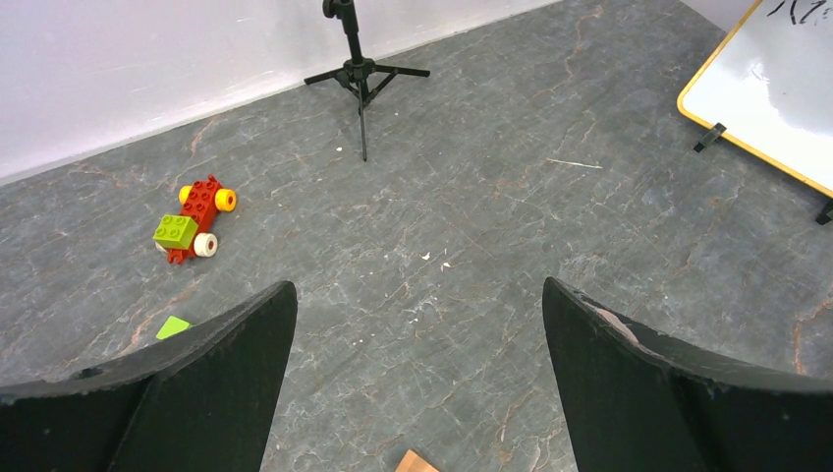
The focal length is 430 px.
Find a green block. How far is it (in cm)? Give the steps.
Position in the image: (175, 233)
Edges: (160, 224), (192, 240)
Apparent span = √((192 - 160)² + (240 - 224)²) = 36 px
Physical span ≈ 3.7 cm
Distance from the camera = focal length × physical span / apparent span = 430 × 3.7 / 36 = 44.2 cm
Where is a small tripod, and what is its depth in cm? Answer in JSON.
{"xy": [360, 74], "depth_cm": 55.3}
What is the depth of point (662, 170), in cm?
53.3
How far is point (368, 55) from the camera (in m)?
0.670
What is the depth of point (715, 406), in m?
0.061
